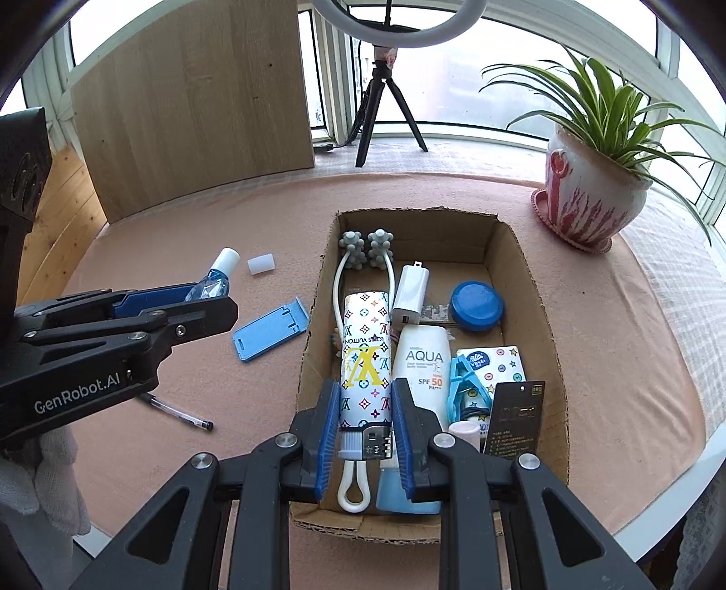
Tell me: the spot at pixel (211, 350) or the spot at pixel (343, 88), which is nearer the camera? The spot at pixel (211, 350).
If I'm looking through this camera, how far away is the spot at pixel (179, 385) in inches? 9.1 inches.
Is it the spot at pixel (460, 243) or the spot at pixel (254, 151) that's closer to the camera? The spot at pixel (460, 243).
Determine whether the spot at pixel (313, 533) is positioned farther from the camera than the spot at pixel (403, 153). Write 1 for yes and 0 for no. 0
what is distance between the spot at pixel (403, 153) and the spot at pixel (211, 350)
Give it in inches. 18.1 inches.
